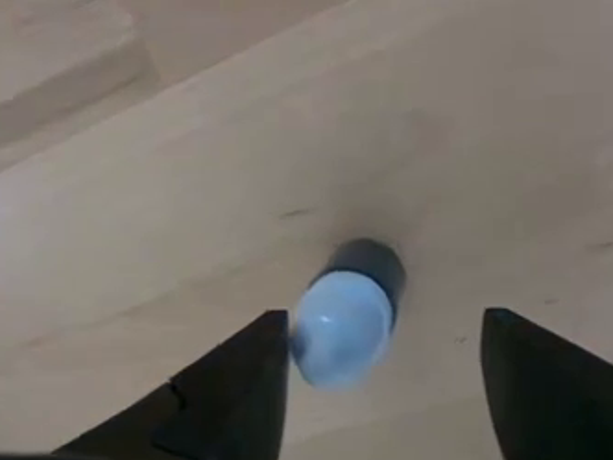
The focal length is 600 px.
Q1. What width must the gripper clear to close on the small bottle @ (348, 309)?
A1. 2.0cm

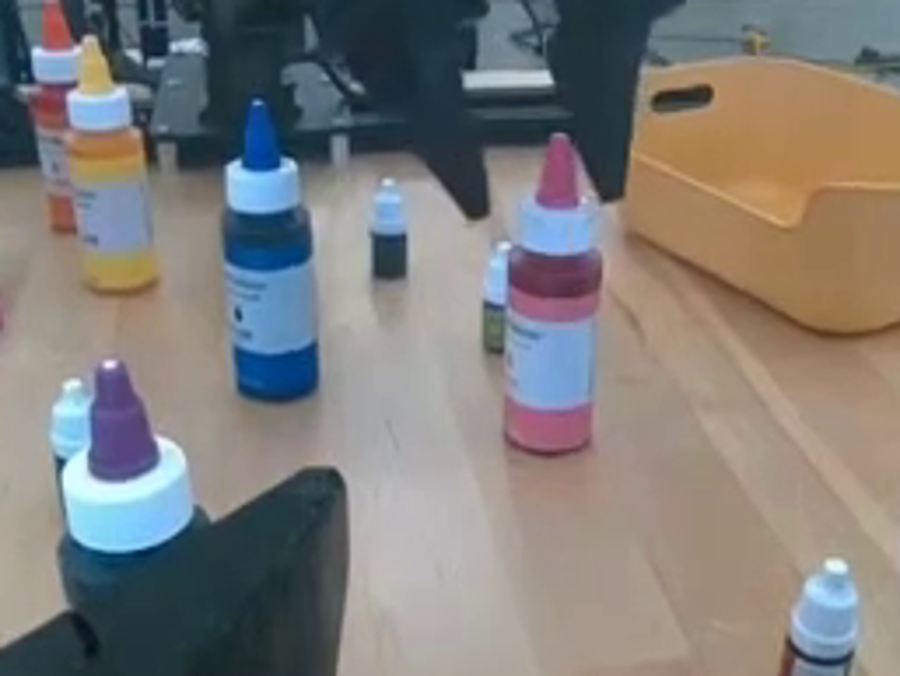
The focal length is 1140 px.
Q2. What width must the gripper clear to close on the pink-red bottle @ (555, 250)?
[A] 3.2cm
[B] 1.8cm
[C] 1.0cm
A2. A

